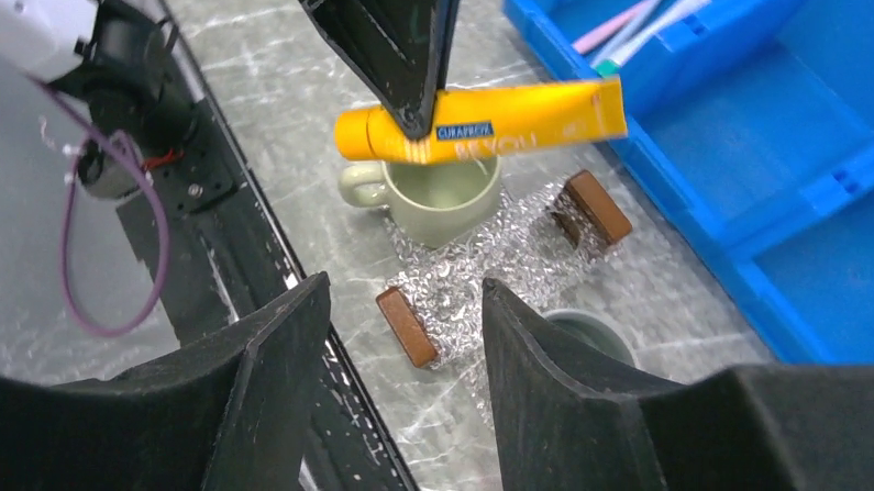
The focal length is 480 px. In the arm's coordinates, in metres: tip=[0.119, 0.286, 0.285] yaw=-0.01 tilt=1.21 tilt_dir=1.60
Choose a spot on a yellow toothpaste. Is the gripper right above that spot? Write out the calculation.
Yellow toothpaste: at (495, 122)
Going straight down, the gripper lands at: (440, 345)
Gap right in the picture ≈ 0.036 m
Gap up in the picture ≈ 0.090 m
Picture right, in the arm's axes = (cos(yaw), sin(yaw)) = (cos(-0.01), sin(-0.01)) = (1.000, -0.010)
Picture up, in the arm's axes = (-sin(yaw), cos(yaw)) = (0.010, 1.000)
Move = gap right · picture right + gap up · picture up = 0.036 · (1.000, -0.010) + 0.090 · (0.010, 1.000) = (0.037, 0.090) m
Target = tip + move = (0.119, 0.286) + (0.037, 0.090) = (0.156, 0.376) m
Length of the move = √(0.037² + 0.090²) = 0.097 m
Lined up (within 0.02 m)? 0.097 ≥ 0.02, so no
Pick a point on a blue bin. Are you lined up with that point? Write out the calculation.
Blue bin: at (747, 153)
Going straight down, the gripper lands at: (440, 345)
Gap right in the picture ≈ 0.284 m
Gap up in the picture ≈ 0.179 m
Picture right, in the arm's axes = (cos(yaw), sin(yaw)) = (cos(-0.01), sin(-0.01)) = (1.000, -0.010)
Picture up, in the arm's axes = (-sin(yaw), cos(yaw)) = (0.010, 1.000)
Move = gap right · picture right + gap up · picture up = 0.284 · (1.000, -0.010) + 0.179 · (0.010, 1.000) = (0.286, 0.176) m
Target = tip + move = (0.119, 0.286) + (0.286, 0.176) = (0.405, 0.462) m
Length of the move = √(0.286² + 0.176²) = 0.336 m
Lined up (within 0.02 m)? 0.336 ≥ 0.02, so no
